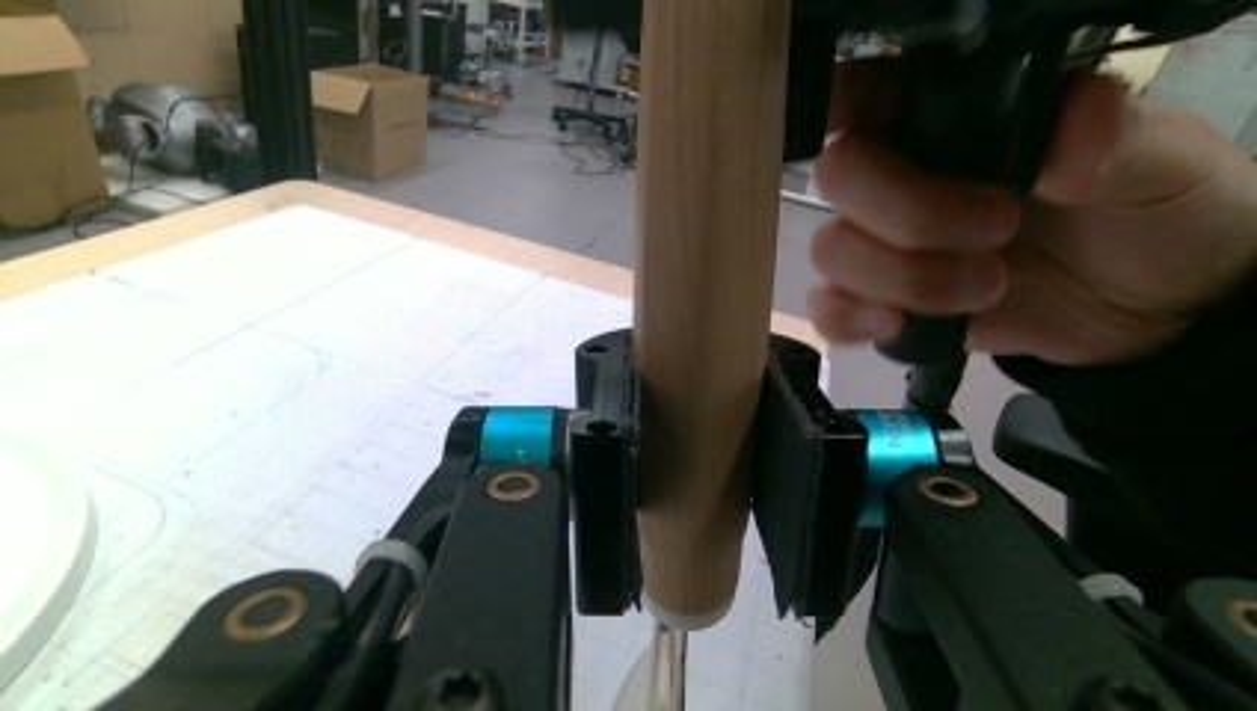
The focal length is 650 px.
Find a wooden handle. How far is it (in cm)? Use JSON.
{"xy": [712, 39], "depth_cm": 7.7}
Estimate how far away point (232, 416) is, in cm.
34.0
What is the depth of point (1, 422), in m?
0.31
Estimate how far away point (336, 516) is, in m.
0.29
